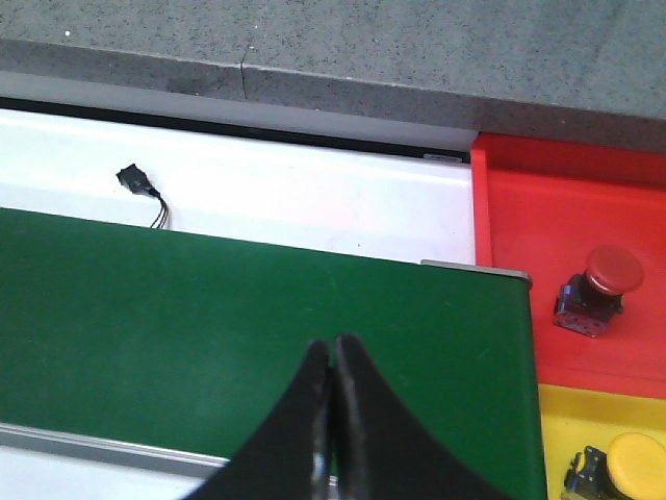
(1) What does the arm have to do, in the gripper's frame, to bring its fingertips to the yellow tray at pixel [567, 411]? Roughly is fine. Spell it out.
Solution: right seven inches, down seven inches and forward eight inches
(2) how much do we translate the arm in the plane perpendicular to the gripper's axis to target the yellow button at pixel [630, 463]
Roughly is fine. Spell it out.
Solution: right six inches and down six inches
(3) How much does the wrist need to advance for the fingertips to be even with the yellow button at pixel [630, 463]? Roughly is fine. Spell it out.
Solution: five inches
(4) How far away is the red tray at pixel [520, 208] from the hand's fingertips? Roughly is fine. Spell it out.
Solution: sixteen inches
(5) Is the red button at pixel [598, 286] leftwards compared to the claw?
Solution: no
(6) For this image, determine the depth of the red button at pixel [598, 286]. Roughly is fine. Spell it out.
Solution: fourteen inches
